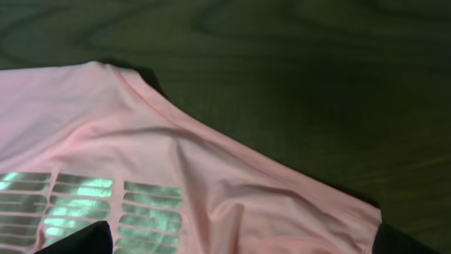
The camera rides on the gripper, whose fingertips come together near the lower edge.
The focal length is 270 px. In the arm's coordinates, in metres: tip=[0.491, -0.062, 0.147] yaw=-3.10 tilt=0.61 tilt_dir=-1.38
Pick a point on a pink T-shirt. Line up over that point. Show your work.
Pink T-shirt: pixel (232, 228)
Going straight down, the gripper lands at: (260, 214)
Error right in the picture: about -0.026 m
Error up in the picture: about -0.013 m
Picture right, in the arm's axes = (cos(yaw), sin(yaw)) = (cos(-3.10), sin(-3.10)) = (-0.999, -0.042)
Picture up, in the arm's axes = (-sin(yaw), cos(yaw)) = (0.042, -0.999)
Move = error right * picture right + error up * picture up = -0.026 * (-0.999, -0.042) + (-0.013) * (0.042, -0.999) = (0.025, 0.014) m
Target = tip + move = (0.491, -0.062) + (0.025, 0.014) = (0.516, -0.048) m
Distance to move = sqrt(0.025^2 + 0.014^2) = 0.029 m
Already lined up (within 0.02 m)? 0.029 >= 0.02, so no
